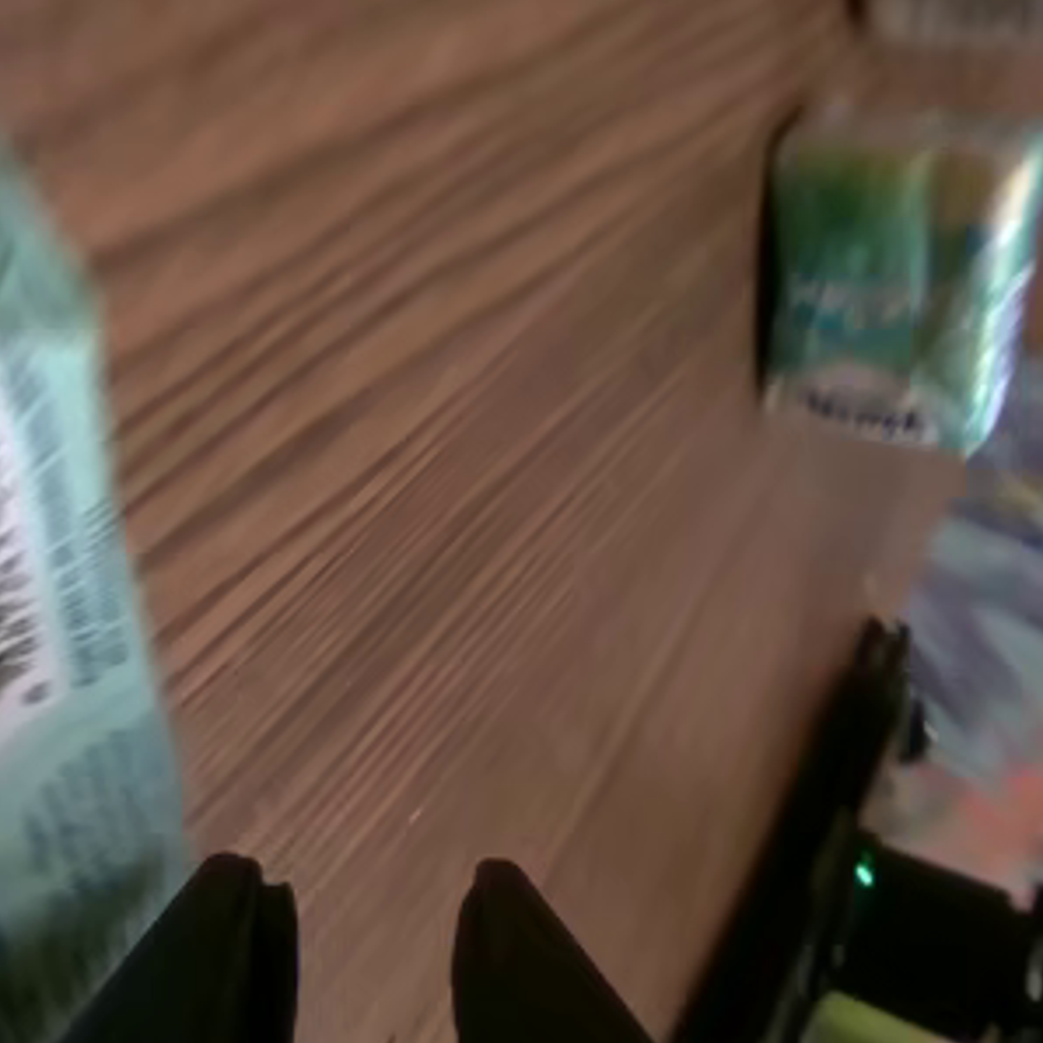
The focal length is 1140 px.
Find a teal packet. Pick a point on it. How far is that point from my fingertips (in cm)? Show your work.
Where the fingertips would meet: at (340, 916), depth ≈ 9.5 cm
Teal packet: at (904, 194), depth ≈ 23.5 cm
Ahead = object depth - fingertip depth = 23.5 - 9.5 = 14.0 cm
Right of the fingertips ≈ 11.6 cm
Down from the fingertips ≈ -10.0 cm
Total distance = sqrt(ahead^2 + right^2 + down^2) = sqrt(14.0^2 + 11.6^2 + (-10.0)^2) = 20.7 cm
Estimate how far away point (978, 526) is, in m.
0.963
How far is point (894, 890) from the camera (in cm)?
42.9
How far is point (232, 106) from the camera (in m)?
0.110
